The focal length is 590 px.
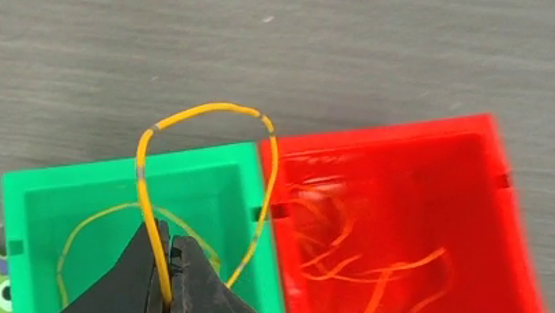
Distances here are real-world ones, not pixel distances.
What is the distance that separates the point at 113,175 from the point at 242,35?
0.511 ft

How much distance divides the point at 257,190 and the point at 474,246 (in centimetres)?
12.2

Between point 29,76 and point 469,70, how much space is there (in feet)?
0.920

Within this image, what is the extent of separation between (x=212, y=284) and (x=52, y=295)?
0.683 feet

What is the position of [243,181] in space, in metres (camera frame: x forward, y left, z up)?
(0.277, 0.017, -0.012)

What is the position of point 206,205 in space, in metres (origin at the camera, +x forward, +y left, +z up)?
(0.324, 0.040, -0.027)

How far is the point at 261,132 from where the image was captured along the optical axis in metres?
0.370

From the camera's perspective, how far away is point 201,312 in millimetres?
90

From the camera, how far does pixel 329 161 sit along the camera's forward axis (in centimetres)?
30.7

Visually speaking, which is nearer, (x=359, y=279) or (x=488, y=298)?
(x=488, y=298)

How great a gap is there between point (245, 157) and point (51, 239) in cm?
10.7

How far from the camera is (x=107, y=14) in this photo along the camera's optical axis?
0.370 metres

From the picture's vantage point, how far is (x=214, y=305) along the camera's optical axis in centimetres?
9.3

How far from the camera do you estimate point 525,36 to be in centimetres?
42.4

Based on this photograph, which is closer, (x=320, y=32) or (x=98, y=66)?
(x=98, y=66)

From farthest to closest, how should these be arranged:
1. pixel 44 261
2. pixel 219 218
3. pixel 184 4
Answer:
1. pixel 184 4
2. pixel 219 218
3. pixel 44 261

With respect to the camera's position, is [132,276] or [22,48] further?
[22,48]

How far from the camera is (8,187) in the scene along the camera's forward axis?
25.4 cm

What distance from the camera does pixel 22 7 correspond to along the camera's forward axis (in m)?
0.360

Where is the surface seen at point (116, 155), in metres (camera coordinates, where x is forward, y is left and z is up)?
(0.348, 0.097, 0.000)

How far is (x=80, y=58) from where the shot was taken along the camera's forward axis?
0.359 meters

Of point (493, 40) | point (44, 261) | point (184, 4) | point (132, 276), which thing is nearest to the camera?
point (132, 276)

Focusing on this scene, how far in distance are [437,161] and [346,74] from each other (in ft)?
0.282
